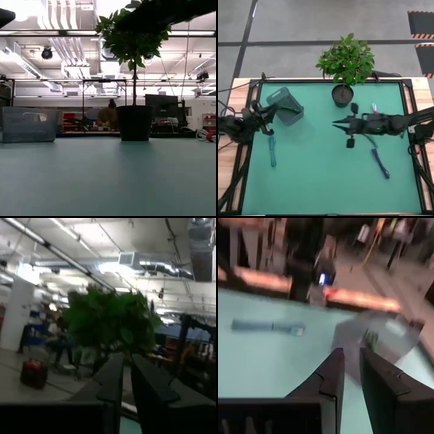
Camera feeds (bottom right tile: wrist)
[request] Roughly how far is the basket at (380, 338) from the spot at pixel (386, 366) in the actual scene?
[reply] 44 cm
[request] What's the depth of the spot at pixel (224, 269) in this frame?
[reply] 48 cm
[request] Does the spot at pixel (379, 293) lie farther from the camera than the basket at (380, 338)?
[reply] yep
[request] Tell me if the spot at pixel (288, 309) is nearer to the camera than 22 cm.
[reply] nope
